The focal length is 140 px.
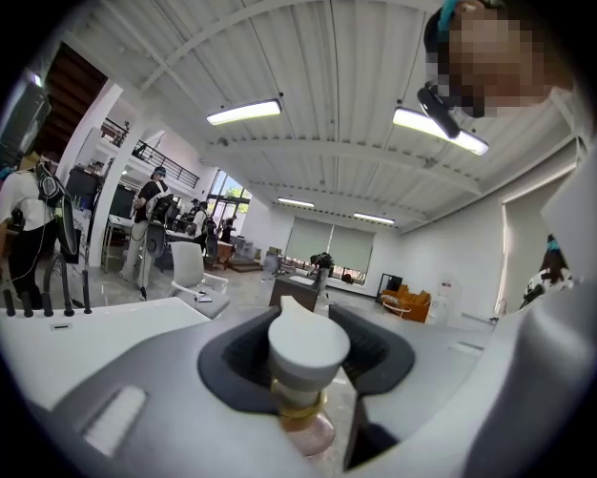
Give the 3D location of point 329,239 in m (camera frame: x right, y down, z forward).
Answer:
(1.062, 0.000, 4.833)

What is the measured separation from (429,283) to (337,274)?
2825 mm

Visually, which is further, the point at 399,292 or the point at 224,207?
the point at 224,207

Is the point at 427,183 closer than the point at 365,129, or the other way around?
the point at 365,129

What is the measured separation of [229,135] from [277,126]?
1123mm

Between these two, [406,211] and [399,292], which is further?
[399,292]

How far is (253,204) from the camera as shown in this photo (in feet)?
17.578

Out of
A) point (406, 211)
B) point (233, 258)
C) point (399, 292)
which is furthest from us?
point (233, 258)

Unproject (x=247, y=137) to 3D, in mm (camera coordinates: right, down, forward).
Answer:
(-971, -1903, 2298)

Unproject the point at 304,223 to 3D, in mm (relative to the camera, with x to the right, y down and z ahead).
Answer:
(220, -543, 5049)

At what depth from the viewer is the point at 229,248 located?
3.811 meters

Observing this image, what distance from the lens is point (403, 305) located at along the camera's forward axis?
8.810ft

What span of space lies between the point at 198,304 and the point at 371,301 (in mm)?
4956

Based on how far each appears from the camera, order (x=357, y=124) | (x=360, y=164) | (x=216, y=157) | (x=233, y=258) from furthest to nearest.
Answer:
(x=233, y=258)
(x=216, y=157)
(x=360, y=164)
(x=357, y=124)

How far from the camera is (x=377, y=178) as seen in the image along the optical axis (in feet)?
8.415

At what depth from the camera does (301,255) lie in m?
4.991

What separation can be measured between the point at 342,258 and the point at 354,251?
45.6 centimetres

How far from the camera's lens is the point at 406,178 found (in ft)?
7.240

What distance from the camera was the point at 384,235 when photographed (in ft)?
15.185

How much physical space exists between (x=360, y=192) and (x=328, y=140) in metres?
1.758

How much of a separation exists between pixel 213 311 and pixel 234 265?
345.8cm

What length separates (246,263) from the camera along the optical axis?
487.7 cm

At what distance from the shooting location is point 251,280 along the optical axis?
3.636 m
